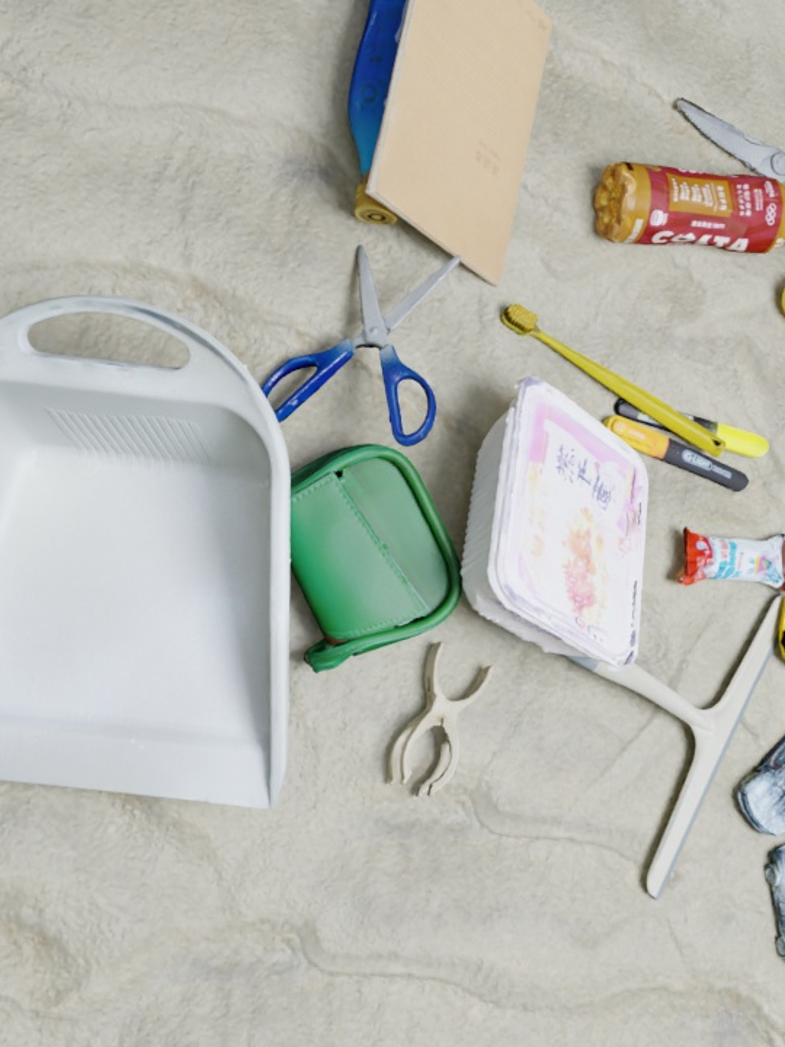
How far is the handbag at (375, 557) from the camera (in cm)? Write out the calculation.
Edges: (362, 444), (362, 654)
True size: about 13.6 cm
Apparent size = 654 - 444 = 210 px
Focal length: about 1330 px
Depth = focal length * true size / apparent size = 1330 * 13.6 / 210 = 86.1 cm
